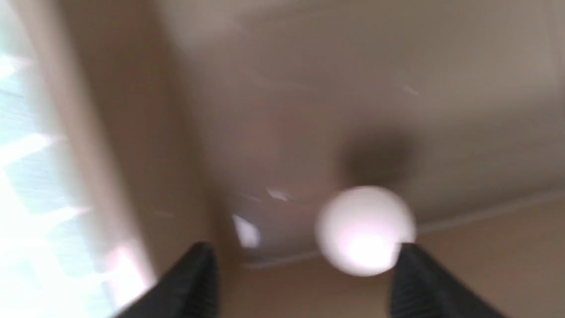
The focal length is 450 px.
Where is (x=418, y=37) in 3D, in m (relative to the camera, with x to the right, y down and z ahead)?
(0.073, -0.066, 0.240)

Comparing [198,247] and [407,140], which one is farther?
[407,140]

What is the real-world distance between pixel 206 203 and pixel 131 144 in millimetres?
64

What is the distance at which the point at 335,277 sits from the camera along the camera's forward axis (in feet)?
0.780

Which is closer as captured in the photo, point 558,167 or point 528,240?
point 528,240

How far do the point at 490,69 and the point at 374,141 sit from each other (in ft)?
0.247

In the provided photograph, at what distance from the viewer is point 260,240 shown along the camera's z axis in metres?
0.252

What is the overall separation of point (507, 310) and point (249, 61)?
0.561 feet

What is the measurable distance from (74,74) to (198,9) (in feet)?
0.326

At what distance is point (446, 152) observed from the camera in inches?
9.81

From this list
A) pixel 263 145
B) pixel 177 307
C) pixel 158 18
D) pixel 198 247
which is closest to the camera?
pixel 177 307

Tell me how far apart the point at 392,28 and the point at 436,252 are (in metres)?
0.123

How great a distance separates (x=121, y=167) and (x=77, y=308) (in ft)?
0.464

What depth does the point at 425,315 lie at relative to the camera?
0.299 feet

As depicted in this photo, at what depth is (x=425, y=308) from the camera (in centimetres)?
9.1

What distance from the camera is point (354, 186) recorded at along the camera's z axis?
250 mm

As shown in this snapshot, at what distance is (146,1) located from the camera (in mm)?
214

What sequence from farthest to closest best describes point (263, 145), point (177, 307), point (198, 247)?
point (263, 145)
point (198, 247)
point (177, 307)

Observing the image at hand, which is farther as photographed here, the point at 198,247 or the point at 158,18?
the point at 158,18

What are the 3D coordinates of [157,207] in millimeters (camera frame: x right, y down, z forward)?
(-48, 18, 172)

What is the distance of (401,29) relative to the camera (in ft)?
0.786

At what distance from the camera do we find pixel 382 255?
204mm

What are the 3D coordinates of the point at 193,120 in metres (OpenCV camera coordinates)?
(-0.046, -0.020, 0.234)
